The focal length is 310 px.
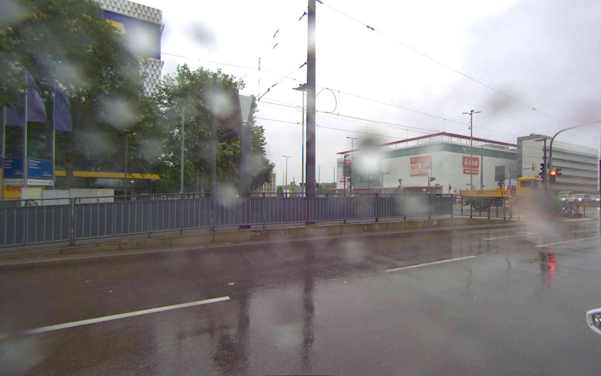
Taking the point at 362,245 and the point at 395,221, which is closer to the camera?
the point at 362,245

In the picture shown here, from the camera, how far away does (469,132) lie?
48712 millimetres

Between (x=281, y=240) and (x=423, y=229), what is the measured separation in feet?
18.8

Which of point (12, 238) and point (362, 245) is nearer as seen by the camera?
point (12, 238)

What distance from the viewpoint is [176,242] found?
719cm

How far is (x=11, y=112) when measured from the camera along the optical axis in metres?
25.9

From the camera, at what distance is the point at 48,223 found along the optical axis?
6.12m

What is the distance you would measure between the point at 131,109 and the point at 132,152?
4481mm

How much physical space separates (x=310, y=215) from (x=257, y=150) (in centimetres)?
3096

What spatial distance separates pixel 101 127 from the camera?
3403 centimetres

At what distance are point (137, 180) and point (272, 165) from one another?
23.5 m

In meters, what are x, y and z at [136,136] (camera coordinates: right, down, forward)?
(-16.48, -5.13, 30.46)

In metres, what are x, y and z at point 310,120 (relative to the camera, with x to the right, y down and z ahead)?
(0.25, -2.14, 9.84)

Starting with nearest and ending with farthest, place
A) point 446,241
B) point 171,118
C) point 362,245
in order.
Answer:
point 362,245 → point 446,241 → point 171,118

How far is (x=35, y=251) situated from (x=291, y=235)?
5.55m

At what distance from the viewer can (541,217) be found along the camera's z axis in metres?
17.5

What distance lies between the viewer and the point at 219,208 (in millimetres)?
7942

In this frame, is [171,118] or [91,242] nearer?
[91,242]

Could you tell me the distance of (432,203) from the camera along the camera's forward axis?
12.4m

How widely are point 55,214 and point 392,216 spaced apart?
1008cm

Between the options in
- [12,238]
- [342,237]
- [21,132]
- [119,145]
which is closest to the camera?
[12,238]

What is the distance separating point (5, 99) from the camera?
72.0 feet

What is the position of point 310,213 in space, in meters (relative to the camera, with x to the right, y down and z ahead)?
(0.23, 0.67, 9.34)
